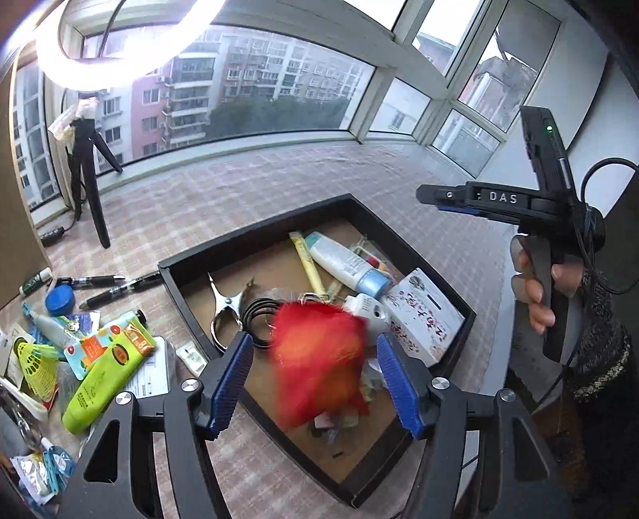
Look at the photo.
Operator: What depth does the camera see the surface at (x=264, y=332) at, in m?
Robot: 0.278 metres.
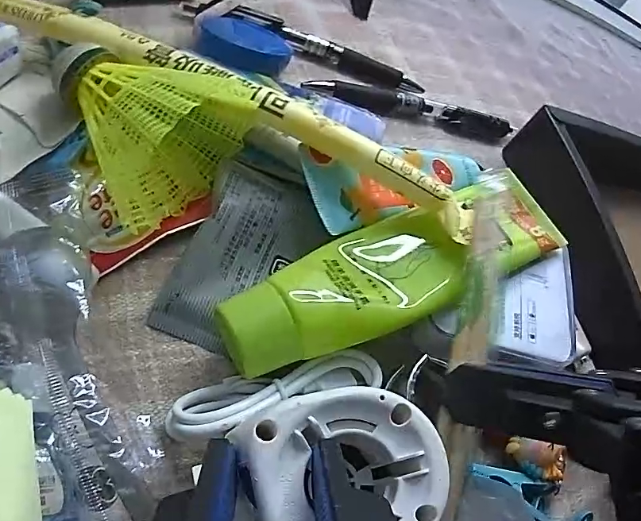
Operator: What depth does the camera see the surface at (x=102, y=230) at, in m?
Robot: 0.170 metres.
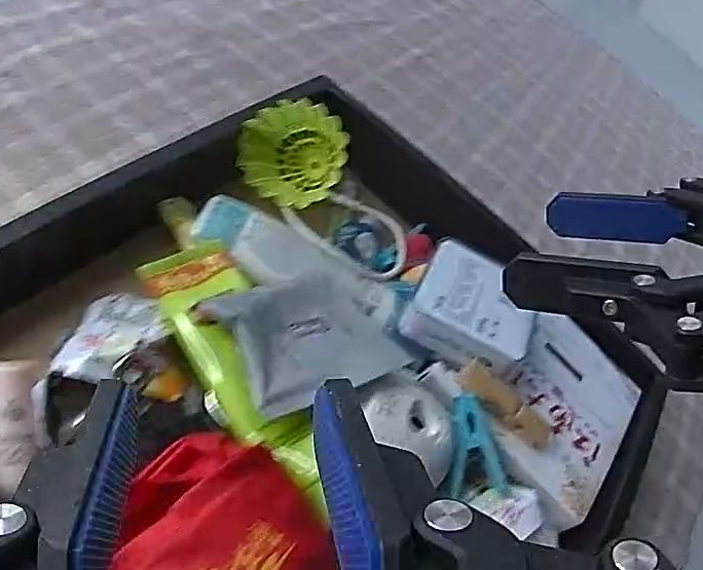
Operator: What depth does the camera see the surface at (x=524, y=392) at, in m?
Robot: 0.340 metres.
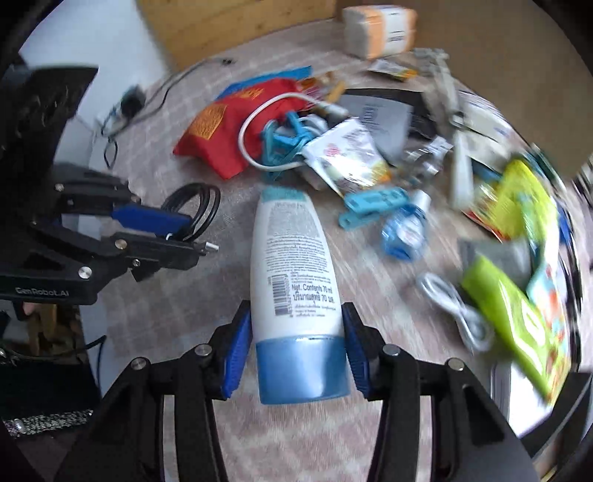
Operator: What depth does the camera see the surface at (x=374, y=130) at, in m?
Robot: 0.186 metres.
